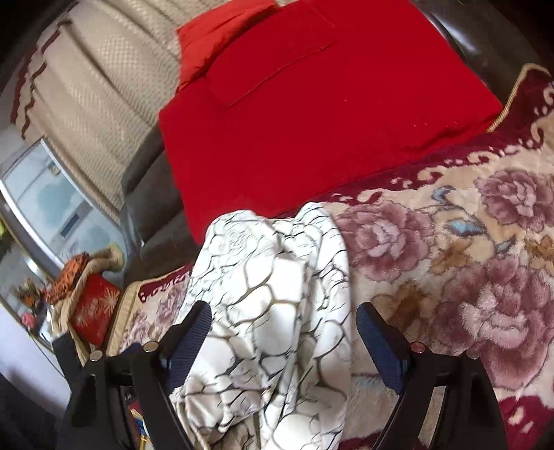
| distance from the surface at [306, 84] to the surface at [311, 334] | 48 cm |
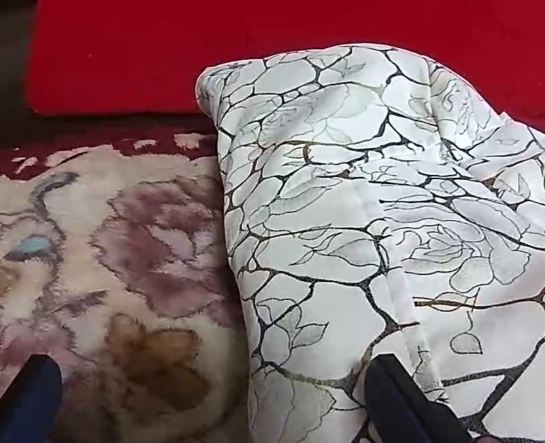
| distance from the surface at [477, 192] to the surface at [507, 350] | 9 cm |
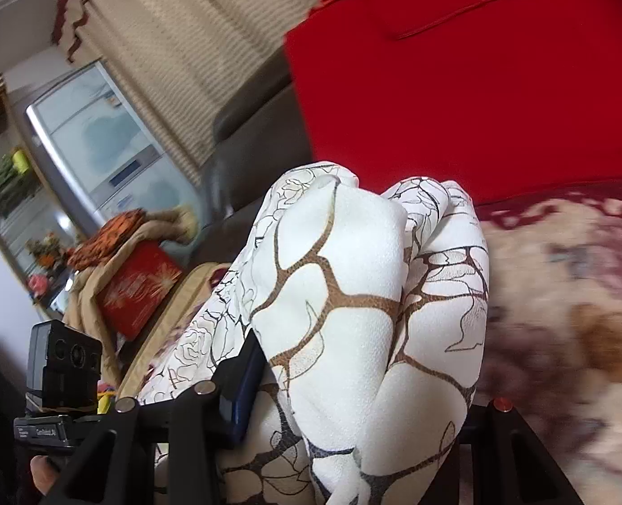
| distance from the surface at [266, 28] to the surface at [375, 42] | 50 cm |
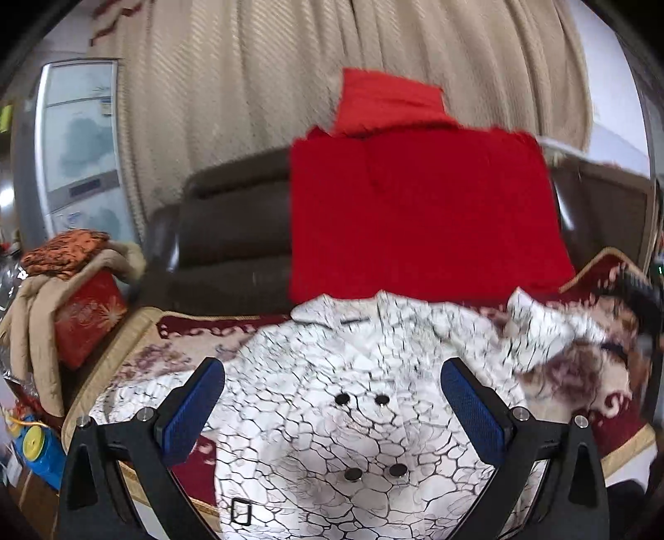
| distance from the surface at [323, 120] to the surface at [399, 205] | 49 cm |
